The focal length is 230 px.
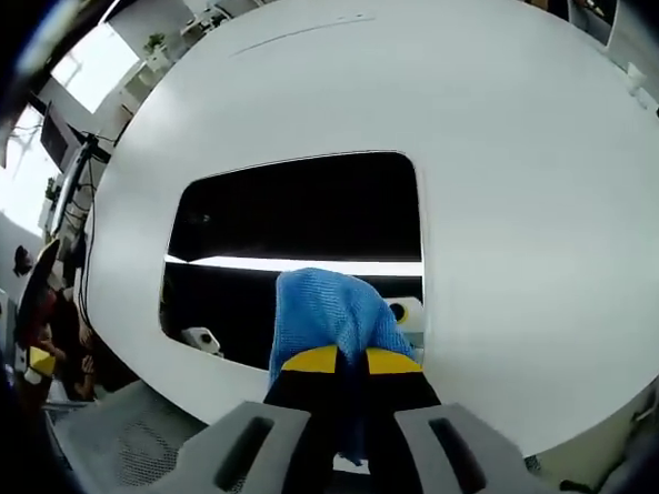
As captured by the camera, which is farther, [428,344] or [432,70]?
[432,70]

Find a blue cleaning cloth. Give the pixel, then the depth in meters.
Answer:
[331, 315], 0.108 meters

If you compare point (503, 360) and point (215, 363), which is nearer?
point (503, 360)

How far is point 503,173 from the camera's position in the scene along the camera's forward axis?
13.4 cm

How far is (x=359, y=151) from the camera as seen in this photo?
164mm

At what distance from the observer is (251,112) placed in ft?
0.70

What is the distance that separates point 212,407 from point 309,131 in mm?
244

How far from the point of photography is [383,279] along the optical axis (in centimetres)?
13.3

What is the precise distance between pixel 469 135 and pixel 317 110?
0.14 meters

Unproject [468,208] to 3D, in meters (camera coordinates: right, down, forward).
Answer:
(0.092, -0.026, 0.134)

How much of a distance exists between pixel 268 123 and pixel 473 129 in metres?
0.19

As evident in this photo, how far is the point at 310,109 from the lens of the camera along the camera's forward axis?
193mm

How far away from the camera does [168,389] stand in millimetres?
150

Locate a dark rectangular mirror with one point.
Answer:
(303, 212)

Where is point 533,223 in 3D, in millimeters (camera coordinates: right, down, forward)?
(145, -16, 118)

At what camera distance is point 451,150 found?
0.486 feet

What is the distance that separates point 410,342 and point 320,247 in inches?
3.15

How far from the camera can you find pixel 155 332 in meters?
0.17

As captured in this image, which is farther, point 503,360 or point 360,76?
point 360,76
